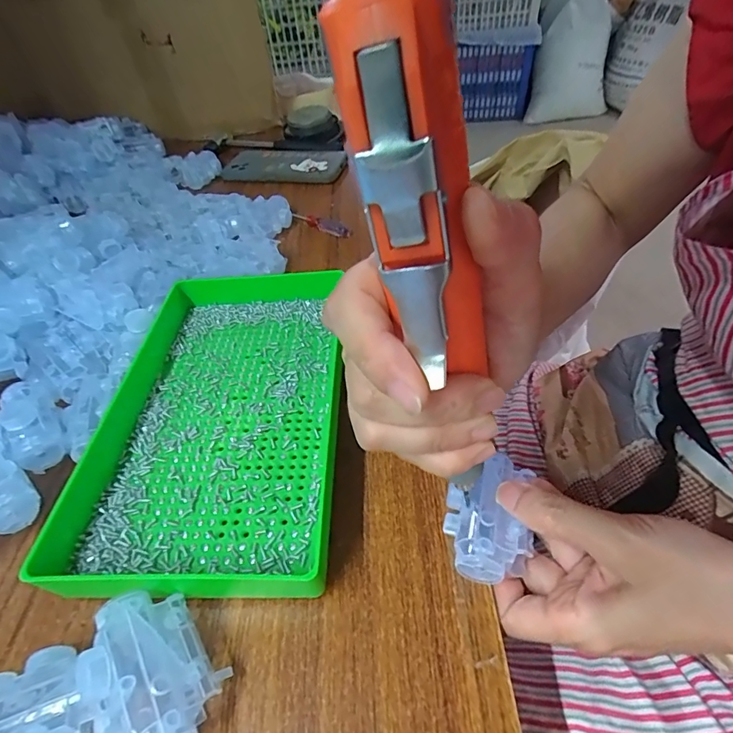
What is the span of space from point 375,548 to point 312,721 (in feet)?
0.27

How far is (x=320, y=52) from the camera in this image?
1673 mm

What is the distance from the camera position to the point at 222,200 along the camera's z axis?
19.64 inches

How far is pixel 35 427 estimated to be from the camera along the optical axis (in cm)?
28.7

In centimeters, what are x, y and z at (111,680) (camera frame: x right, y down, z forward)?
(-10.7, 13.1, 18.5)

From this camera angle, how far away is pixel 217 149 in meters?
0.65

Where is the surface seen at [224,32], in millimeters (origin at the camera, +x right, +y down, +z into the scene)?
(-212, -499, 658)

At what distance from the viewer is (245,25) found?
67.7 centimetres

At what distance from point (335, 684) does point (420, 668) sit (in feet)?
0.13

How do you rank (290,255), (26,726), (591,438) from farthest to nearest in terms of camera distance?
(290,255) > (591,438) > (26,726)

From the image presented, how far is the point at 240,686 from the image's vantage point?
20.9 centimetres

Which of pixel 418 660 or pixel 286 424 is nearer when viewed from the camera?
pixel 418 660

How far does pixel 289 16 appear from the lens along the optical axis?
5.033 feet

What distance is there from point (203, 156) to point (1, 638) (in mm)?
554

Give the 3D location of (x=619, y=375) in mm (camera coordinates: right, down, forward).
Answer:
(215, 8, 374)

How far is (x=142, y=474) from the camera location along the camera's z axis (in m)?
0.28

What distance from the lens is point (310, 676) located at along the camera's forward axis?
210mm

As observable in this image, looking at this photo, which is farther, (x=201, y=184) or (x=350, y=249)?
(x=201, y=184)

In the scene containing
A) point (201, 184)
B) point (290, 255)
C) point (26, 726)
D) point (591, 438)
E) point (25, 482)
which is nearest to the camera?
point (26, 726)

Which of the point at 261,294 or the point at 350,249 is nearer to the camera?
the point at 261,294

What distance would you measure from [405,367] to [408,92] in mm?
72

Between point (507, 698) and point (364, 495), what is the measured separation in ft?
0.40

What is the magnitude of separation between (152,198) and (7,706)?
49.1cm
